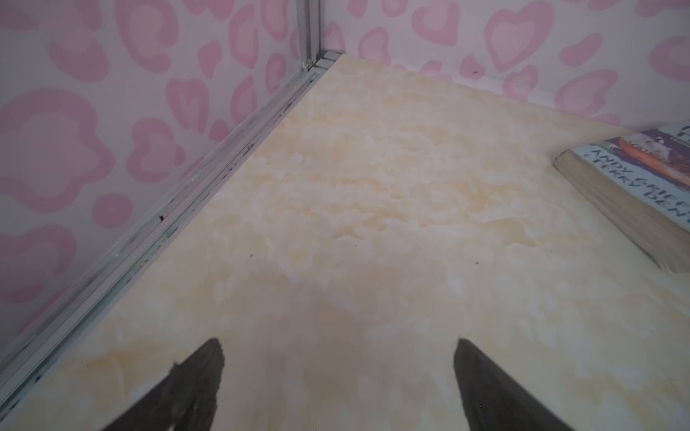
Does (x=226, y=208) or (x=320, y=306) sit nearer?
(x=320, y=306)

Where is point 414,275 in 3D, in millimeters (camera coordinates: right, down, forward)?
(62, 45, 193)

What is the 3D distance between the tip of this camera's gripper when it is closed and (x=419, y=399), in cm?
9.5

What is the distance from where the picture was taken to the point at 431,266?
198 millimetres

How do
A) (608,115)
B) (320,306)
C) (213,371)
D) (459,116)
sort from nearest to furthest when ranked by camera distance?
1. (213,371)
2. (320,306)
3. (459,116)
4. (608,115)

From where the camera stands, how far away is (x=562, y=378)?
0.518 ft

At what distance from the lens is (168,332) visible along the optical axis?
16.7 centimetres

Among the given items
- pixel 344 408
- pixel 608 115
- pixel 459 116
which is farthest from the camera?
pixel 608 115

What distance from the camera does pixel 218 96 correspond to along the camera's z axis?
0.31 meters

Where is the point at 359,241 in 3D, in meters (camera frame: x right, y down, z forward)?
(0.020, 0.021, 0.209)

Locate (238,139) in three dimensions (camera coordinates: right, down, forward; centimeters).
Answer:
(-13.9, -10.0, 34.2)

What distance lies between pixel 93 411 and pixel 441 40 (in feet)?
1.66

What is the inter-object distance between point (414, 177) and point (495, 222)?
0.08 metres

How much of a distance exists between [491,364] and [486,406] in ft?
0.04

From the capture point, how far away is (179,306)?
177 millimetres

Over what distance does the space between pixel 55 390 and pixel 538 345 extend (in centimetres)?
31.5

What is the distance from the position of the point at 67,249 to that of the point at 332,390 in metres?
0.25

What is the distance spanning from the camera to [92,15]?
0.18 meters

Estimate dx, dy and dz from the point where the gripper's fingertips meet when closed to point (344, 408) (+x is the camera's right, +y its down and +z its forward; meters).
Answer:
(0.006, 0.059, 0.053)

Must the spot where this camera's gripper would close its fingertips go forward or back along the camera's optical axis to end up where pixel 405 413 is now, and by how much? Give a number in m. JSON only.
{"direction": "forward", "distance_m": 0.052}

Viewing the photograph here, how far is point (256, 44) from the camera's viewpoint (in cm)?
33.1

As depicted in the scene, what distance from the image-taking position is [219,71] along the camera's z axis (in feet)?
0.97

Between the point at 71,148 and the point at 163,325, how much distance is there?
6.11 inches

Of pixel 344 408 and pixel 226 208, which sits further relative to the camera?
pixel 226 208

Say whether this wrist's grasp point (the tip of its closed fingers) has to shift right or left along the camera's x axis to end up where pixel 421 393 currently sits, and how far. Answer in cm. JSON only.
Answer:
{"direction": "right", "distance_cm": 5.4}

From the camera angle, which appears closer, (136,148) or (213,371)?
(213,371)

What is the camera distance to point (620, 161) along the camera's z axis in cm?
23.5
